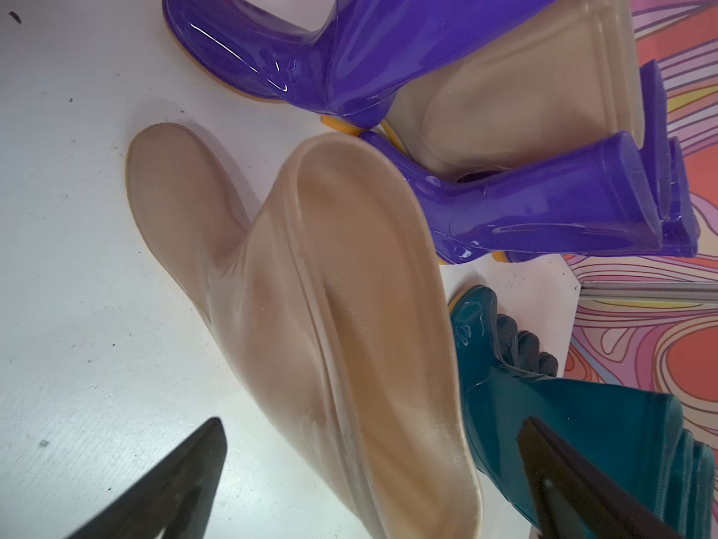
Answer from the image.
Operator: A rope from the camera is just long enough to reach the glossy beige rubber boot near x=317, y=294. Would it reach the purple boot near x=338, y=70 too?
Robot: No.
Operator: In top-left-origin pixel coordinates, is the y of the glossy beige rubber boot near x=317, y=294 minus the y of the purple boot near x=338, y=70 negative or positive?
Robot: Positive.
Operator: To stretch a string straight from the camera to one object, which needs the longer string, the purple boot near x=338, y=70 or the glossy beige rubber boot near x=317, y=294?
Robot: The purple boot.
